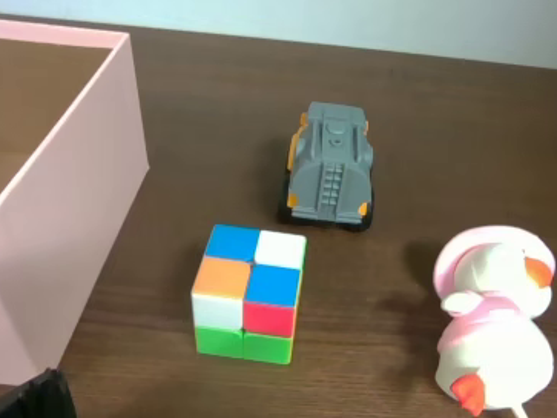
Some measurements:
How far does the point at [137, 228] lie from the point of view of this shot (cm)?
33.7 centimetres or so.
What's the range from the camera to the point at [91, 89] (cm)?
26.4 centimetres.
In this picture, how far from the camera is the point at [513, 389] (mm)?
Looks like 222 millimetres.
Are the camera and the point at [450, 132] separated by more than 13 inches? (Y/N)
Y
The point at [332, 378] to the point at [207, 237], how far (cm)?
I get 12.7 centimetres.
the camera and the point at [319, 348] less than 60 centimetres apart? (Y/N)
Y
